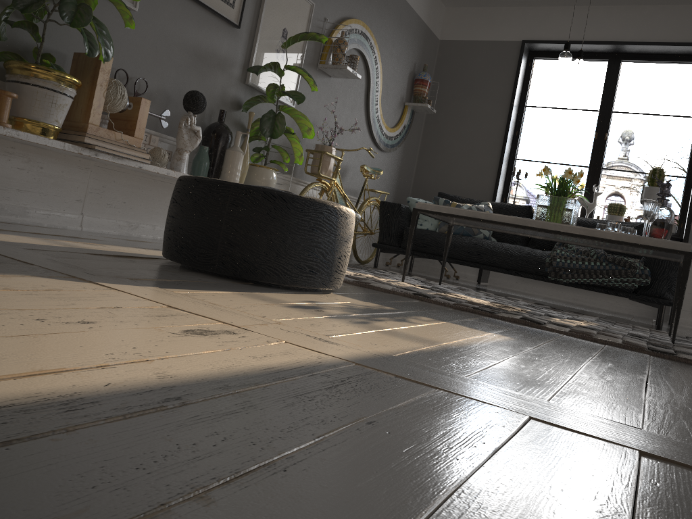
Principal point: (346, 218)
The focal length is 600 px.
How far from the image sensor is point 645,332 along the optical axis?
10.8 ft

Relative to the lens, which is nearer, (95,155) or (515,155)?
(95,155)

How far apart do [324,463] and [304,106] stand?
4.20 metres

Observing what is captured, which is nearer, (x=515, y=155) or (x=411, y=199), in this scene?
(x=411, y=199)

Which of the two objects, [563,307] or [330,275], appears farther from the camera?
[563,307]

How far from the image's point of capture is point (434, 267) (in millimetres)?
6510

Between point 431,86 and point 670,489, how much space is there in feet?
20.8

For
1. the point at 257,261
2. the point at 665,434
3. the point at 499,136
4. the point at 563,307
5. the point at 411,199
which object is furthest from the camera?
the point at 499,136

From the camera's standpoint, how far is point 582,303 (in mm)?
6038

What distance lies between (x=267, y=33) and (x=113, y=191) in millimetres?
1594

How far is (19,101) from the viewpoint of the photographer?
2.41 m

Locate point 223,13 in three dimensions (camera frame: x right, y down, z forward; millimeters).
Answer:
(-751, -1259, 3663)

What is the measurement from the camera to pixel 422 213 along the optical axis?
143 inches

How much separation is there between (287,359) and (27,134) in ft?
6.23

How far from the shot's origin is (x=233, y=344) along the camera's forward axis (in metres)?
1.06

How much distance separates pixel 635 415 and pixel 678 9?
5805mm

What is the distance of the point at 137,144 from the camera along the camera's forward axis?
294 cm

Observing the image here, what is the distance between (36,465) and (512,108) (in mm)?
6299

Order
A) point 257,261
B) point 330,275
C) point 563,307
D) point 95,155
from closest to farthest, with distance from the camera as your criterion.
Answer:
point 257,261
point 330,275
point 95,155
point 563,307

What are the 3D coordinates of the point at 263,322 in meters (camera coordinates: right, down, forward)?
(-0.19, 0.23, 1.34)

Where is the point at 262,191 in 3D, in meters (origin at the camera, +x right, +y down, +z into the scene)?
(-0.29, -0.09, 2.05)

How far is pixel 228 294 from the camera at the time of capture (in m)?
1.71

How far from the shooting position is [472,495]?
59 cm
